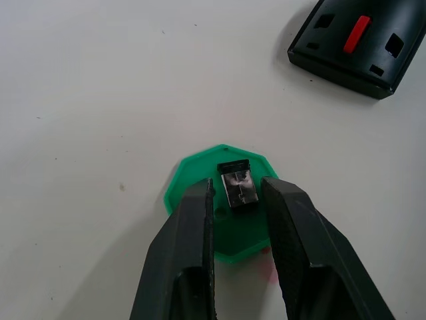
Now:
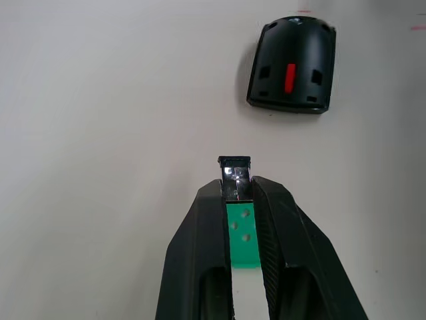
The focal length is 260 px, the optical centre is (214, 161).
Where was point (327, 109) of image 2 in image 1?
[391, 93]
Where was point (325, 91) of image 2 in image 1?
[398, 66]
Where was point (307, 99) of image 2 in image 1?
[371, 68]
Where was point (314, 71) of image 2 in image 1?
[393, 35]
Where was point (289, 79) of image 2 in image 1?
[355, 35]
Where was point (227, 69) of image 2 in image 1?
[275, 16]
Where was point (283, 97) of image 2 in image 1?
[338, 57]
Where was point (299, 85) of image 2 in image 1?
[366, 46]
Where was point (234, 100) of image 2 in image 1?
[271, 51]
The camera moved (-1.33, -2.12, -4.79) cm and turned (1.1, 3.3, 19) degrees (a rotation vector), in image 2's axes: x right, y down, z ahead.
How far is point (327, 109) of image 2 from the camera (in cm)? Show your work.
In image 1: (391, 93)
Lens distortion: small
Corrected for the turn = (391, 93) rotated by (-1.1, -3.3, -19) degrees = (340, 51)
Parallax in y = 51 - 109 = -58 px
Pixels from centre = 51 - 161 = -110 px
Depth = (focal length * move down - pixels from centre * move ahead) / parallax = (260 * (-2.12) - (-110) * (-4.79)) / (-58) = (-551.2 - 526.9) / (-58) = -1078.1 / (-58) = 18.6 cm
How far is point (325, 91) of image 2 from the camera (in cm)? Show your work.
In image 1: (398, 66)
Lens distortion: small
Corrected for the turn = (398, 66) rotated by (-1.1, -3.3, -19) degrees = (337, 25)
Parallax in y = 25 - 91 = -66 px
Pixels from centre = 25 - 161 = -136 px
Depth = (focal length * move down - pixels from centre * move ahead) / parallax = (260 * (-2.12) - (-136) * (-4.79)) / (-66) = (-551.2 - 651.44) / (-66) = -1202.64 / (-66) = 18.2 cm
